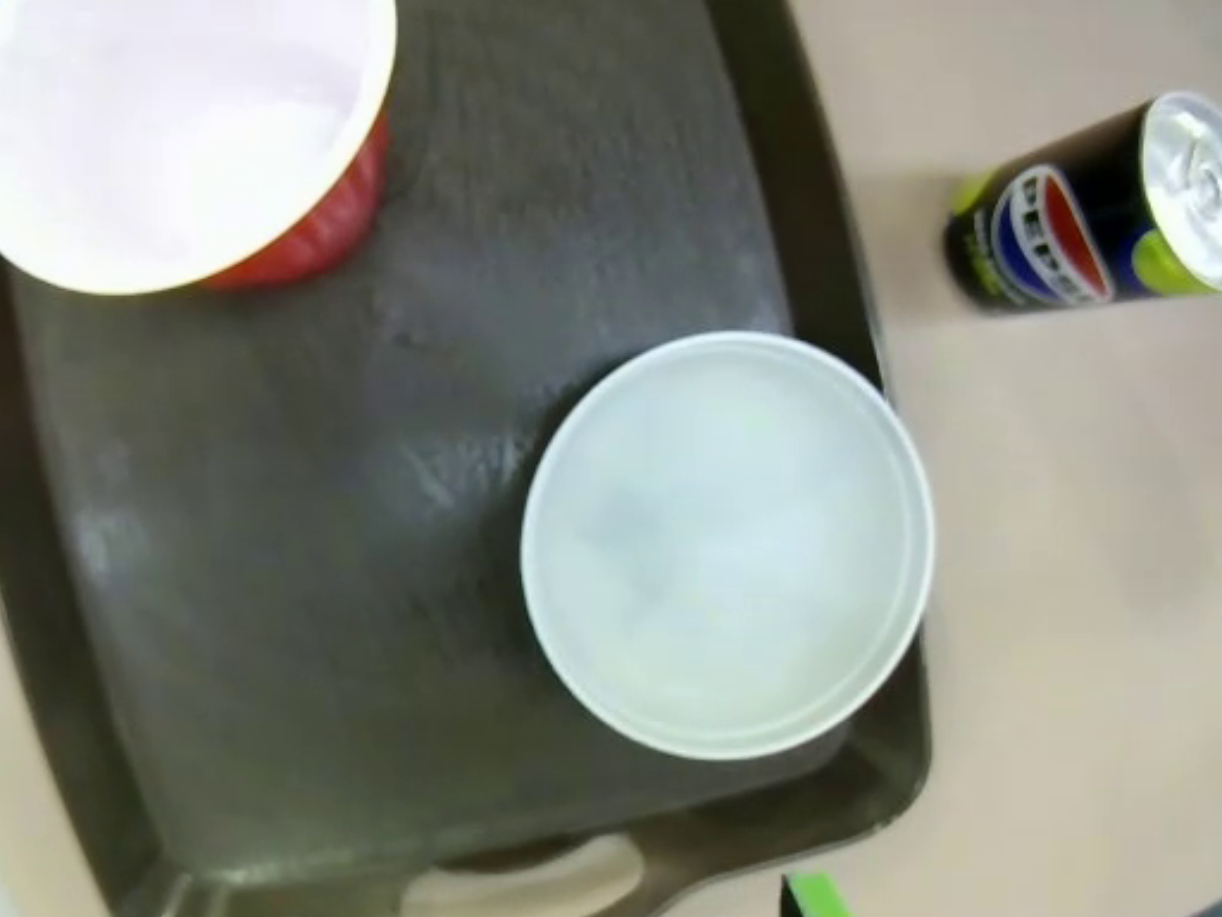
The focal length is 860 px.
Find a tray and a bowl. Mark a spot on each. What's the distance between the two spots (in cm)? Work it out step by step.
Tray: pixel (303, 596), depth ≈ 26.4 cm
Bowl: pixel (727, 541), depth ≈ 24.5 cm
Difference across the image ≈ 12.8 cm
Depth difference = 26.4 - 24.5 = 1.9 cm
Distance = √(difference across the image² + depth difference²) = √(12.8² + 1.9²) = 12.9 cm
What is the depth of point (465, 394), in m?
0.252
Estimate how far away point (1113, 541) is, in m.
0.273
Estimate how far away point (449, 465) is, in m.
0.256
